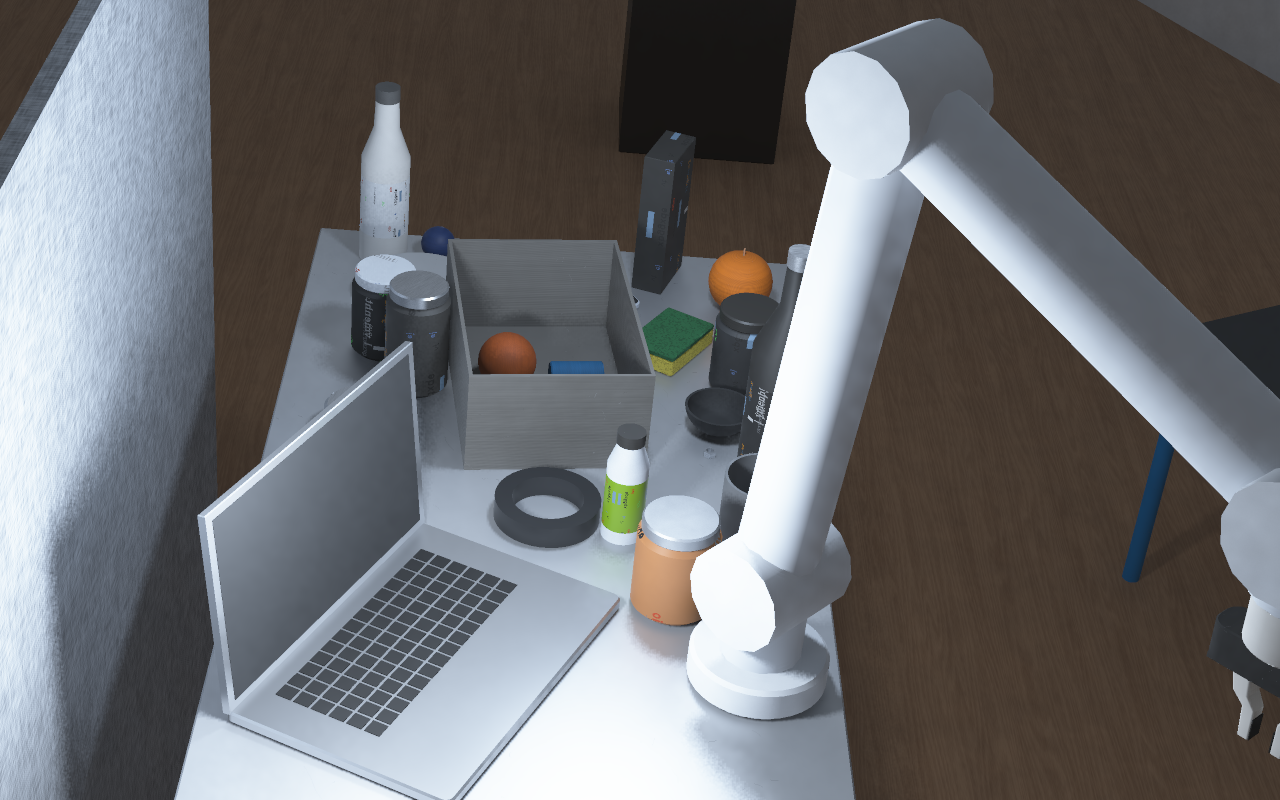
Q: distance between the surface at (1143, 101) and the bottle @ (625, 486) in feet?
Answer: ~10.6 ft
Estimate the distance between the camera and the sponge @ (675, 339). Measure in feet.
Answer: ~8.4 ft
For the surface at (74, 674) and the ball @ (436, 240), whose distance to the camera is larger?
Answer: The ball @ (436, 240)
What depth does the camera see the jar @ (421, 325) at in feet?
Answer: ~7.8 ft
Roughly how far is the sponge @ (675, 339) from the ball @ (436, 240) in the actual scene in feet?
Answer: ~1.1 ft
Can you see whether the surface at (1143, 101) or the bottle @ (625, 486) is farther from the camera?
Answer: The surface at (1143, 101)
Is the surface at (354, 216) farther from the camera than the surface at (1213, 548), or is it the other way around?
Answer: The surface at (354, 216)
